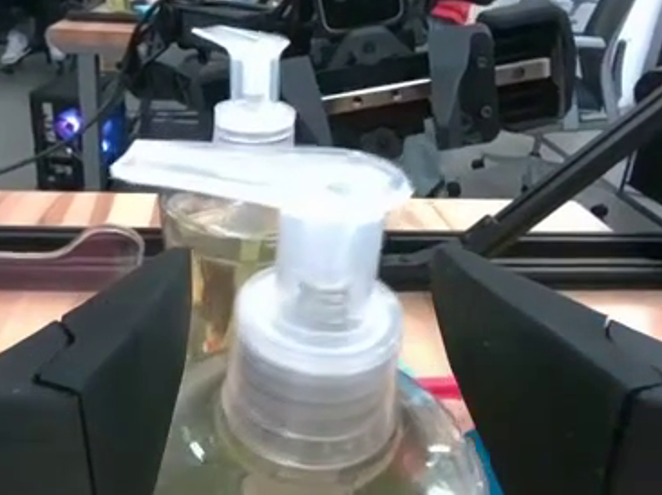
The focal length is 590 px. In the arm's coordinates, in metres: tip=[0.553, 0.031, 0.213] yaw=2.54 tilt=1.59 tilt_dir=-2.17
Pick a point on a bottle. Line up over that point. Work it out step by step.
Bottle: at (304, 421)
Where the gripper would land: below the image
Error right in the image ~ -0.004 m
Error up in the image ~ -0.028 m (measured parallel to the ground, though from here the point appears above the landing spot)
Image right, in the arm's axes = (cos(yaw), sin(yaw)) = (cos(2.54), sin(2.54)) = (-0.824, 0.566)
Image up, in the arm's axes = (-sin(yaw), cos(yaw)) = (-0.566, -0.824)
Move = error right * image right + error up * image up = -0.004 * (-0.824, 0.566) + (-0.028) * (-0.566, -0.824) = (0.019, 0.021) m
New position = tip + move = (0.553, 0.031) + (0.019, 0.021) = (0.572, 0.052) m
Length of the move = sqrt(0.019**2 + 0.021**2) = 0.028 m
Already lined up (within 0.02 m)? 0.028 >= 0.02, so no
